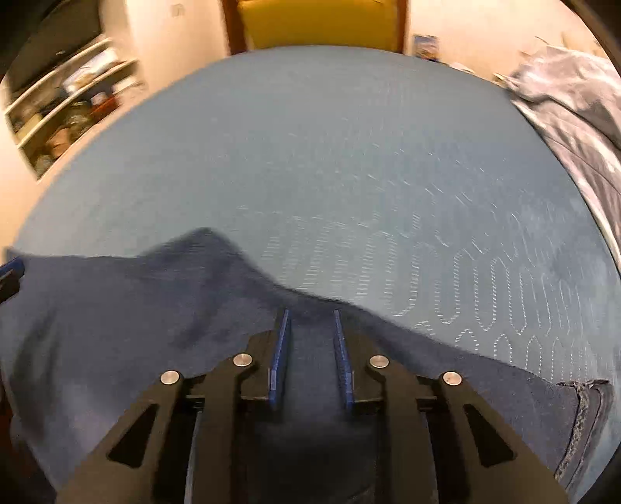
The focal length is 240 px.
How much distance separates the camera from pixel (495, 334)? 0.118 meters
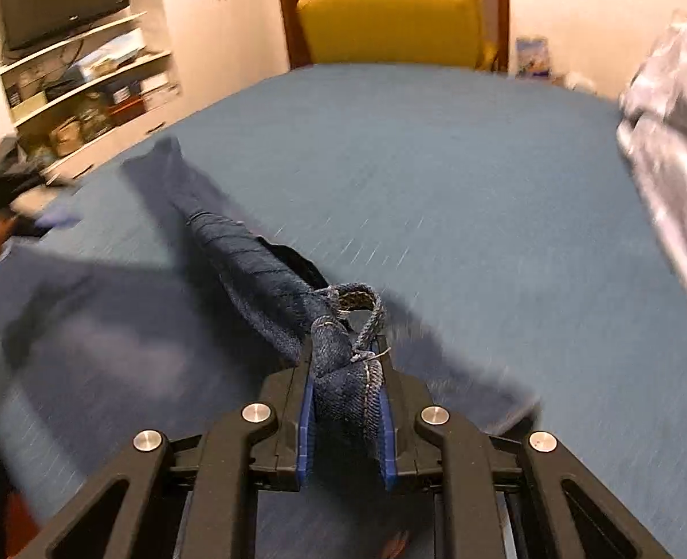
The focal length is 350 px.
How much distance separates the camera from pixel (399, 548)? 0.182 meters
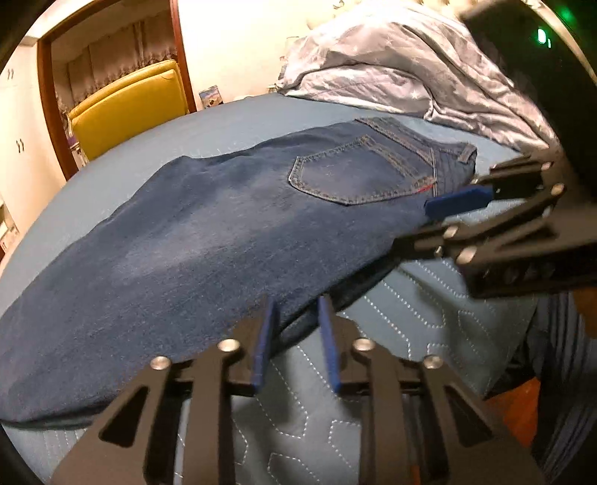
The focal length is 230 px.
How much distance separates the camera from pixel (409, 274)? 0.133 meters
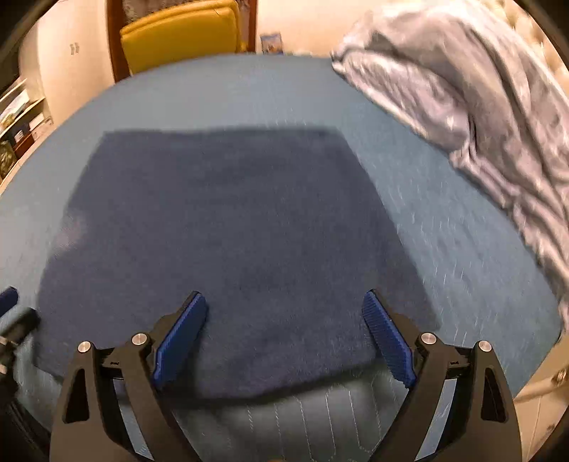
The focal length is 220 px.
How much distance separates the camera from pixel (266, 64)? 0.761 meters
